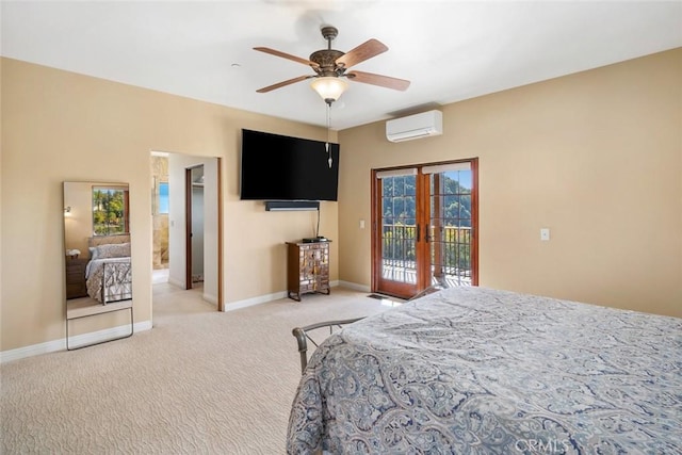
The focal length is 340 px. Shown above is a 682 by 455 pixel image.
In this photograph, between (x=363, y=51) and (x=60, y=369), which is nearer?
(x=363, y=51)

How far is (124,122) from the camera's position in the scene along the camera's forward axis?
11.9 feet

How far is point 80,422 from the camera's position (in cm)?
217

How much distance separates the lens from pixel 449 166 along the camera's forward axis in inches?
174

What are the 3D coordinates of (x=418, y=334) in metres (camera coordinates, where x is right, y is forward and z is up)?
(0.38, 1.65, -0.52)

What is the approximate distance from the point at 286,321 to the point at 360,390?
2.86 meters

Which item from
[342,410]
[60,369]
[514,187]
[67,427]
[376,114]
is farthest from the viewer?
[376,114]

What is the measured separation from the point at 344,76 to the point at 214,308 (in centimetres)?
353

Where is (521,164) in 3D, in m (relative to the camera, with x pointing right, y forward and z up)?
(2.01, 3.76, 0.70)

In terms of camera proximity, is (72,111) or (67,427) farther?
(72,111)

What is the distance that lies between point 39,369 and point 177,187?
140 inches

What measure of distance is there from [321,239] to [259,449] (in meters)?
3.56

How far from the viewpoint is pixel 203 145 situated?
4.27m

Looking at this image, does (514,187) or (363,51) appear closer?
(363,51)

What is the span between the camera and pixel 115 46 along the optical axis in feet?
9.19

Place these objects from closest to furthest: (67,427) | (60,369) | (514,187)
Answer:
(67,427) < (60,369) < (514,187)

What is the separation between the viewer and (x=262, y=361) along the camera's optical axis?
9.91ft

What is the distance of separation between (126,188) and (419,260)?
3.74 meters

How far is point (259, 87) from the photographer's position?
12.5 feet

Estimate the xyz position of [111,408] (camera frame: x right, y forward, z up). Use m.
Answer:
(-1.58, 2.32, -1.24)

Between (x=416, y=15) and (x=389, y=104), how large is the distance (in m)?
2.02

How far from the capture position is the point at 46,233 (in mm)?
3211

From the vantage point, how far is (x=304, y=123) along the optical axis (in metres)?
5.38
